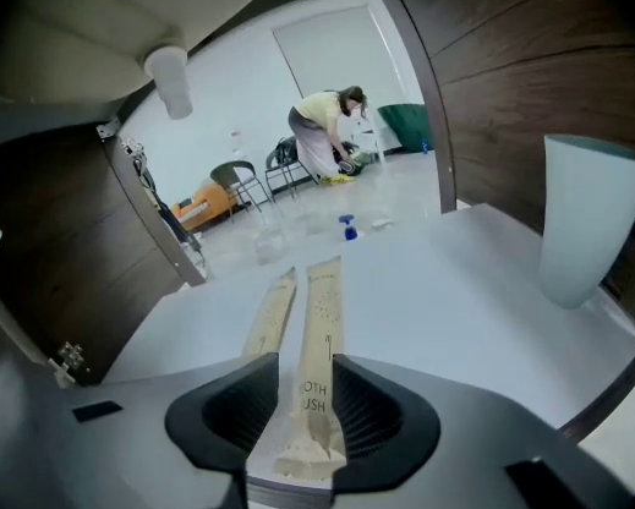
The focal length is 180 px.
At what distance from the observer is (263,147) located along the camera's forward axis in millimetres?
2588

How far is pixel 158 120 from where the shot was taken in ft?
7.08

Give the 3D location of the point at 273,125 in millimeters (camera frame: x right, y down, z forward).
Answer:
(-641, -1956, 2445)

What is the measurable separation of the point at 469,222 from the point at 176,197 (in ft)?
13.15

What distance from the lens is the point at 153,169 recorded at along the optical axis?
8.363 ft

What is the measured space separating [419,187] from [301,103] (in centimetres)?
138.4

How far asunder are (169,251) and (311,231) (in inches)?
29.19

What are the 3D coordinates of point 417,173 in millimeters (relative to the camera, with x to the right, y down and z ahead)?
(821, -667, 1361)

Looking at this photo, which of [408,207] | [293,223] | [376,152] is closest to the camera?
[408,207]

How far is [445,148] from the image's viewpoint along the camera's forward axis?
316 mm

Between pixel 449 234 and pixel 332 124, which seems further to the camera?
pixel 332 124

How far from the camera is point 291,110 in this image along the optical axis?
158.0 centimetres

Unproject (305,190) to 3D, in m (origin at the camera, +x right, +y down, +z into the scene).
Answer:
(-0.151, -0.815, 2.281)

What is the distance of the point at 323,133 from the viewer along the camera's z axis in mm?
1647

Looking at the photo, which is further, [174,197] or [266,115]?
[174,197]

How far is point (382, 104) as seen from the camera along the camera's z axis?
235.6 cm

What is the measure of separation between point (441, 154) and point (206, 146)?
3368mm

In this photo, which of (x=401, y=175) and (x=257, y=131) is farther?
(x=257, y=131)

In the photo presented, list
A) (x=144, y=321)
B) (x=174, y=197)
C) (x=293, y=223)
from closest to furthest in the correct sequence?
(x=144, y=321)
(x=293, y=223)
(x=174, y=197)

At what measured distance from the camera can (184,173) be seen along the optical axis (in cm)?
266.8

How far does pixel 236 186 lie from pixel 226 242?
0.78m

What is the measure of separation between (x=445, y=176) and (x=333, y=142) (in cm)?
158.8

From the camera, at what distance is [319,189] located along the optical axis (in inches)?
79.12
